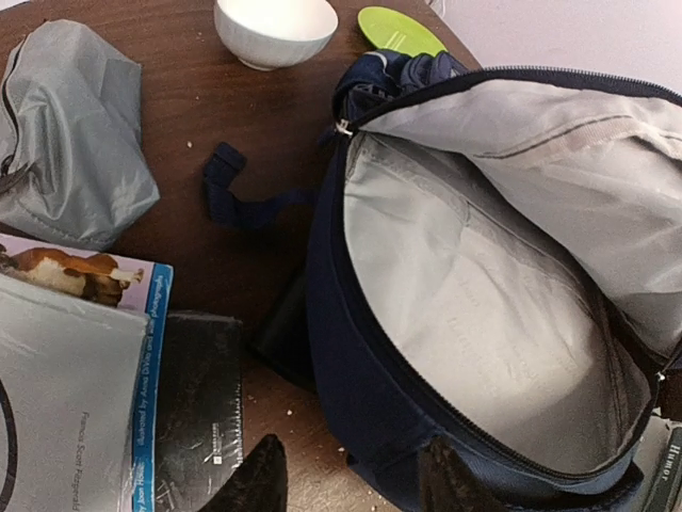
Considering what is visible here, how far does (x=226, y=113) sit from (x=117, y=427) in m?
0.253

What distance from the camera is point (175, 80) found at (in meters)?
0.268

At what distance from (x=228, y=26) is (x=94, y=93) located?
139 mm

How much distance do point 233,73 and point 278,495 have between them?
340 millimetres

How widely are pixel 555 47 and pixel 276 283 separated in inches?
23.93

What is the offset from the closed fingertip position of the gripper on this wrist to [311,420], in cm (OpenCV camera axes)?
(-2.7, 4.9, 13.1)

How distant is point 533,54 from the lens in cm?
51.1

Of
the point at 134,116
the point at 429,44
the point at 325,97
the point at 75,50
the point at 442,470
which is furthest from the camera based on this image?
the point at 429,44

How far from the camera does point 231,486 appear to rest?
6.4cm

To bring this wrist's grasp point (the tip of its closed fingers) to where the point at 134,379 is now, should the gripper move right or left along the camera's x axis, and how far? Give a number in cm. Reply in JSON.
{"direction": "left", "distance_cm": 10.7}

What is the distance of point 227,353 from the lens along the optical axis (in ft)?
0.648

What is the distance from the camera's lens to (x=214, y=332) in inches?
7.82

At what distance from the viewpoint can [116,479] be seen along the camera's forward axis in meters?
0.126

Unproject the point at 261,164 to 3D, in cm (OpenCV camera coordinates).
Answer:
(-7.1, -8.2, 27.6)

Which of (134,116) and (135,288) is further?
(134,116)

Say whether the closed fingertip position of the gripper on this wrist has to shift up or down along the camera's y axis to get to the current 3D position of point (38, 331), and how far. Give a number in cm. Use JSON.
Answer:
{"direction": "up", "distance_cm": 2.0}

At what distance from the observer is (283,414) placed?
0.715 feet

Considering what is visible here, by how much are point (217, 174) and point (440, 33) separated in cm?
49.7

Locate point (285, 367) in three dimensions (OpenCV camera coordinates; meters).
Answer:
(-0.041, 0.063, 0.218)

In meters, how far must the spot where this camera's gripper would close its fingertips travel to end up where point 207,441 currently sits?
0.123

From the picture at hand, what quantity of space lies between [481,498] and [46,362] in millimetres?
191

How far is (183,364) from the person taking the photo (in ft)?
0.604

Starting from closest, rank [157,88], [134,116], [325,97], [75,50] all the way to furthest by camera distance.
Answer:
1. [75,50]
2. [134,116]
3. [157,88]
4. [325,97]

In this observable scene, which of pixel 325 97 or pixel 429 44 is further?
pixel 429 44

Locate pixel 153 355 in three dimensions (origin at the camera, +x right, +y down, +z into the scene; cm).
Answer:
(-10.7, 4.8, 17.2)

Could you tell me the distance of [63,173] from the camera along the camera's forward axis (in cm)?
13.3

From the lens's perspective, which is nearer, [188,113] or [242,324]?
[242,324]
